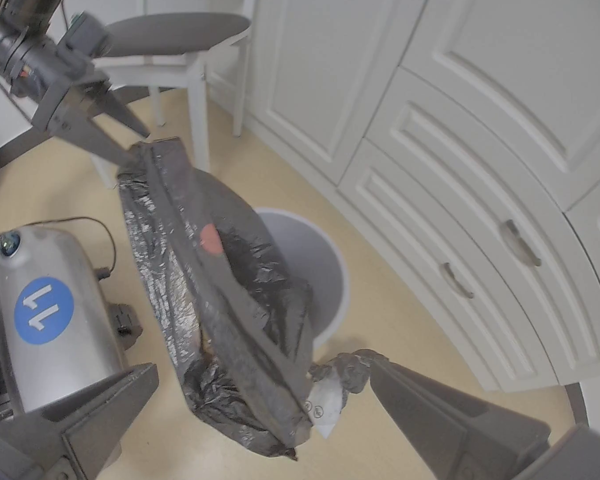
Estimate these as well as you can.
Q1. Give the depth of the spot at pixel [161, 124] relative to the camera. I need it in centimetres. Round it. Answer in JSON.
A1. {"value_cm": 78}

Q2. Could you estimate how far the spot at pixel [128, 96] is from the camera (centimetres)? Round it. Answer in JSON.
A2. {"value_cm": 80}

Q3. Which one's further back, the spot at pixel [409, 71] or the spot at pixel [333, 125]? Answer in JSON.
A3. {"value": "spot at pixel [333, 125]"}

